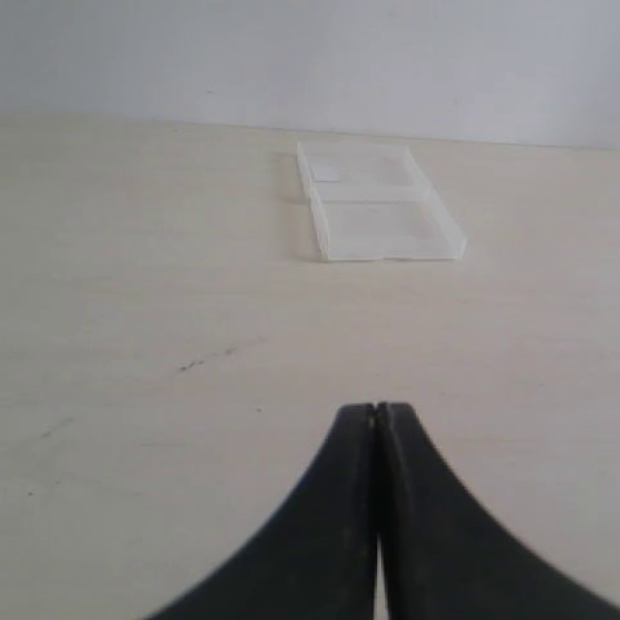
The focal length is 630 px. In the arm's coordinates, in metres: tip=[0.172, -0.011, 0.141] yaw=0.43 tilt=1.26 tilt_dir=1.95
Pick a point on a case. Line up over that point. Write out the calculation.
Case: pixel (375, 220)
Where the gripper would land: below the picture
Gap right in the picture: about 0.033 m
Gap up in the picture: about 0.369 m
Picture right, in the arm's axes = (cos(yaw), sin(yaw)) = (cos(0.43), sin(0.43)) = (0.909, 0.417)
Picture up, in the arm's axes = (-sin(yaw), cos(yaw)) = (-0.417, 0.909)
Move = gap right * picture right + gap up * picture up = 0.033 * (0.909, 0.417) + 0.369 * (-0.417, 0.909) = (-0.124, 0.349) m
Target = tip + move = (0.172, -0.011) + (-0.124, 0.349) = (0.048, 0.338) m
Distance to move = sqrt((-0.124)^2 + 0.349^2) = 0.370 m
Lined up before moving (within 0.02 m)? 0.370 >= 0.02, so no
